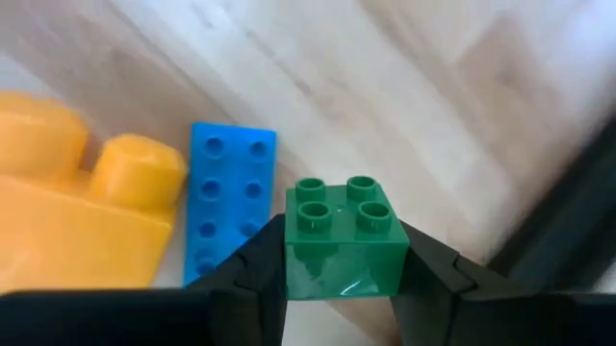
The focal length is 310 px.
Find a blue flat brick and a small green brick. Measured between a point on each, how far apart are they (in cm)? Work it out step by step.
Blue flat brick: at (226, 196), depth ≈ 12.1 cm
Small green brick: at (343, 239), depth ≈ 7.9 cm
Offset in the image plane ≈ 4.1 cm
Depth offset = 12.1 - 7.9 = 4.2 cm
Distance = √(offset in the image plane² + depth offset²) = √(4.1² + 4.2²) = 5.9 cm
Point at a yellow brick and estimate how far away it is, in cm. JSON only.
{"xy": [83, 216], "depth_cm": 8.9}
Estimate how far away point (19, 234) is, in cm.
8.6
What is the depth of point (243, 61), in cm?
12.7
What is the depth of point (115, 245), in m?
0.094
